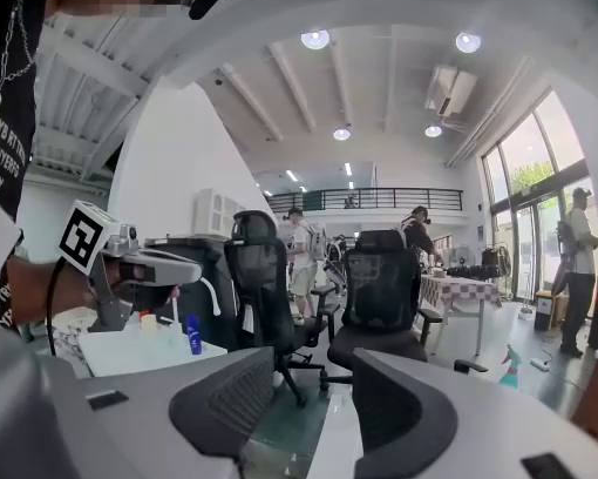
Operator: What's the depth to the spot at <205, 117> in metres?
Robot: 2.59 m
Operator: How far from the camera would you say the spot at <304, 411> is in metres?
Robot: 0.76 m
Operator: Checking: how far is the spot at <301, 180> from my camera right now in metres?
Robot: 7.00 m
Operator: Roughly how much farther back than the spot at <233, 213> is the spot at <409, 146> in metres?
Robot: 2.63 m
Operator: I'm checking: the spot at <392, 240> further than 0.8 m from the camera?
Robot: yes
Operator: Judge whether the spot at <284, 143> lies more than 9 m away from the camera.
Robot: no
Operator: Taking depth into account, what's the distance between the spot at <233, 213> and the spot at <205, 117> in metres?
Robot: 1.74 m
